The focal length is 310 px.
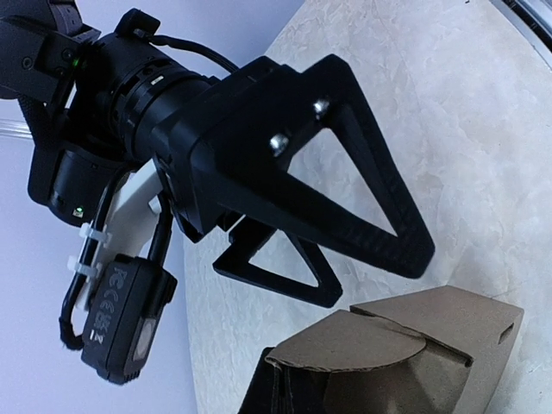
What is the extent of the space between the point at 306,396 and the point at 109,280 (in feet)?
0.282

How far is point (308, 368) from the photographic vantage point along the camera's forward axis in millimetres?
78

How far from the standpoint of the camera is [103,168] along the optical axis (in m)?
0.163

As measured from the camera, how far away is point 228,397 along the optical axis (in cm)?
42.5

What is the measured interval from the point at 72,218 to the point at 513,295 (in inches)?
11.28

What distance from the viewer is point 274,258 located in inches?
14.27

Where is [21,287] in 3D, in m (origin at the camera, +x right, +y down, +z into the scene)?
(-0.529, 0.165, 0.458)

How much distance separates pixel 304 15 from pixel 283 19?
0.314ft

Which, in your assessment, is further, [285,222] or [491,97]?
[491,97]

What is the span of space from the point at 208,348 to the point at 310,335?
0.481 meters

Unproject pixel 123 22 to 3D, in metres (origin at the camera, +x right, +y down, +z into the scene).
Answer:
(-0.089, -0.107, 0.139)

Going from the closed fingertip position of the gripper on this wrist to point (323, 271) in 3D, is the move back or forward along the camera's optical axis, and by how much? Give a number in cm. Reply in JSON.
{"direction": "forward", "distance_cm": 7.7}

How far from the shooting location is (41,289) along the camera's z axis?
485 millimetres

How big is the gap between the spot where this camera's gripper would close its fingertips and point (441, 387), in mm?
68

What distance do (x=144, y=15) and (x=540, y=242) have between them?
0.888ft

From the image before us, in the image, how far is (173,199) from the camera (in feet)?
0.410

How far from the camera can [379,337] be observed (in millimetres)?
104

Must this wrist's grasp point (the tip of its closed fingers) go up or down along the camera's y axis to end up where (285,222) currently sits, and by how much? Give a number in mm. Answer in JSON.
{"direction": "up", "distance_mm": 47}

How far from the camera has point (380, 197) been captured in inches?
4.02

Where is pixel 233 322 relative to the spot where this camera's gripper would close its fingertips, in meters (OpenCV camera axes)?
(-0.067, 0.122, 0.341)

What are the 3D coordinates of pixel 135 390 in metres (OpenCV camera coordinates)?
(-0.294, 0.380, 0.509)

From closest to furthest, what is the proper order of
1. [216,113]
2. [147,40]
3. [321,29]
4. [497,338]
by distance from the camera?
[216,113], [497,338], [147,40], [321,29]

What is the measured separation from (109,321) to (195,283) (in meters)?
0.516

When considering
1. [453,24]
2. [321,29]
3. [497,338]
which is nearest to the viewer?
[497,338]

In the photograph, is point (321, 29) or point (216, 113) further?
point (321, 29)

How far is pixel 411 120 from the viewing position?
8.73 inches

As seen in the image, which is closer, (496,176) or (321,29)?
(496,176)
